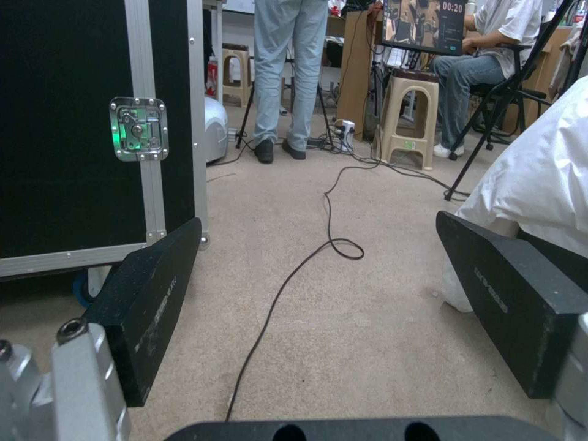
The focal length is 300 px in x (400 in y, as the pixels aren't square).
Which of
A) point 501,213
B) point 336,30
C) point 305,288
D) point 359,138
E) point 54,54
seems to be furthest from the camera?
point 336,30

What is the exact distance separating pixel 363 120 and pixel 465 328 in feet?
4.729

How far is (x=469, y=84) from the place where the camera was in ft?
6.142

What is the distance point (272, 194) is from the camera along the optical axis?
129.7cm

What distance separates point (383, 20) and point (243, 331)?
1605 mm

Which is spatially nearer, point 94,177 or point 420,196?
point 94,177

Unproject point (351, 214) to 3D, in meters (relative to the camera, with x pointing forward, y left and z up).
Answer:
(1.235, -0.237, 0.019)

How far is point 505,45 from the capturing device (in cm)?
176.4

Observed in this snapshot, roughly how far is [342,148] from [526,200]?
1.295 metres

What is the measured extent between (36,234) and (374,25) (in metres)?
1.867

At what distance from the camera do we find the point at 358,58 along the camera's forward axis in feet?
6.421

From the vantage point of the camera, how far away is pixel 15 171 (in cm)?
52.8

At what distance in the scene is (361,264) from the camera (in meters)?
0.976

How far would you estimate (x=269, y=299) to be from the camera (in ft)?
2.633

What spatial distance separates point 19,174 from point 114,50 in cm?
23.9

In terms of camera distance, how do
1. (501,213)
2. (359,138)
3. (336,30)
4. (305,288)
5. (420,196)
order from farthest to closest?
(336,30) → (359,138) → (420,196) → (305,288) → (501,213)

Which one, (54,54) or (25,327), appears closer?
(54,54)

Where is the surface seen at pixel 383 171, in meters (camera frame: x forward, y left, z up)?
(1.662, -0.497, 0.205)

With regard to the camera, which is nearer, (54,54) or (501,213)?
(54,54)

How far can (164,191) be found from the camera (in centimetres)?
61.8

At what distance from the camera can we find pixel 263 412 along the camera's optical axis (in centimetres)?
57.0

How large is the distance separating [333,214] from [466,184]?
35.31 inches

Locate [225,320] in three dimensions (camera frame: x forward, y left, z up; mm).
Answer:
(730, 171, -183)
